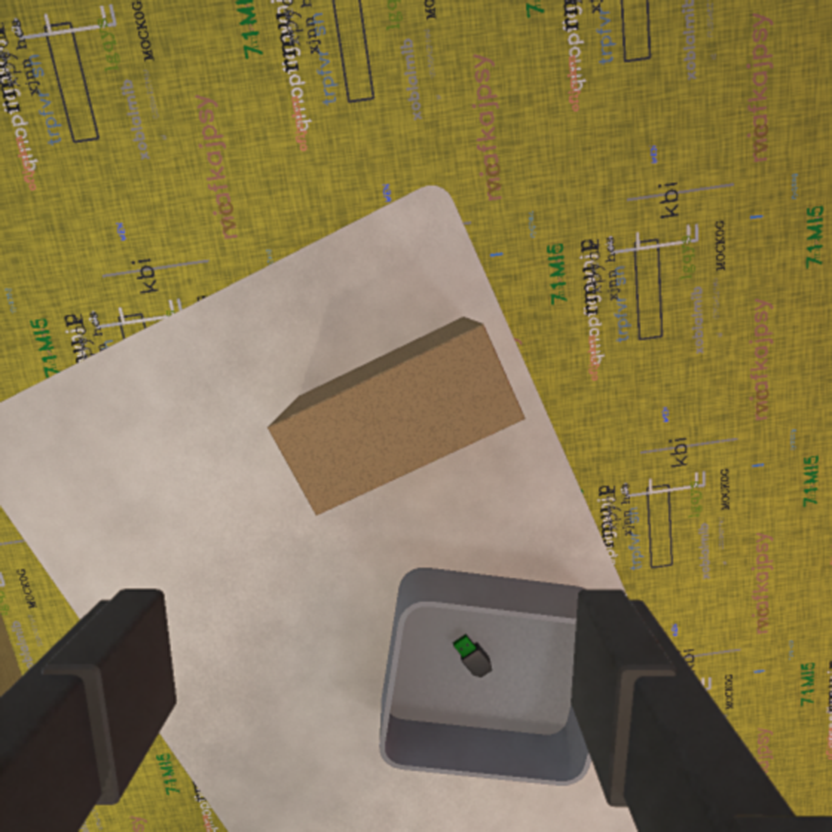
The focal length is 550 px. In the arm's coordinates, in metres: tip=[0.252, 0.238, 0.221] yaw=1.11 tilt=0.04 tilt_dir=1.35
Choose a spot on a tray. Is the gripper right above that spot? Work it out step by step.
Tray: pixel (492, 707)
Going straight down, the gripper lands at: (389, 435)
Gap right in the image ≈ 0.070 m
Gap up in the image ≈ -0.234 m
Image right, in the arm's axes = (cos(yaw), sin(yaw)) = (cos(1.11), sin(1.11)) = (0.445, 0.896)
Image up, in the arm's axes = (-sin(yaw), cos(yaw)) = (-0.896, 0.445)
Move = gap right × image right + gap up × image up = 0.070 × (0.445, 0.896) + (-0.234) × (-0.896, 0.445) = (0.241, -0.041) m
Goal = tip + move = (0.252, 0.238) + (0.241, -0.041) = (0.493, 0.197) m
Distance to move = √(0.241² + (-0.041)²) = 0.244 m
Lined up (within 0.02 m)? 0.244 ≥ 0.02, so no
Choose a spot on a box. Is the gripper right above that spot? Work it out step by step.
Box: pixel (395, 415)
Going straight down, the gripper lands at: (389, 435)
Gap right in the image ≈ 0.004 m
Gap up in the image ≈ 0.011 m
Image right, in the arm's axes = (cos(yaw), sin(yaw)) = (cos(1.11), sin(1.11)) = (0.445, 0.896)
Image up, in the arm's axes = (-sin(yaw), cos(yaw)) = (-0.896, 0.445)
Move = gap right × image right + gap up × image up = 0.004 × (0.445, 0.896) + 0.011 × (-0.896, 0.445) = (-0.008, 0.008) m
Goal = tip + move = (0.252, 0.238) + (-0.008, 0.008) = (0.244, 0.246) m
Distance to move = √((-0.008)² + 0.008²) = 0.011 m
Lined up (within 0.02 m)? 0.011 < 0.02, so yes
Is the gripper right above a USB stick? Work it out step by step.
USB stick: pixel (473, 655)
Going straight down, the gripper lands at: (389, 435)
Gap right in the image ≈ 0.054 m
Gap up in the image ≈ -0.182 m
Image right, in the arm's axes = (cos(yaw), sin(yaw)) = (cos(1.11), sin(1.11)) = (0.445, 0.896)
Image up, in the arm's axes = (-sin(yaw), cos(yaw)) = (-0.896, 0.445)
Move = gap right × image right + gap up × image up = 0.054 × (0.445, 0.896) + (-0.182) × (-0.896, 0.445) = (0.187, -0.033) m
Goal = tip + move = (0.252, 0.238) + (0.187, -0.033) = (0.439, 0.205) m
Distance to move = √(0.187² + (-0.033)²) = 0.190 m
Lined up (within 0.02 m)? 0.190 ≥ 0.02, so no
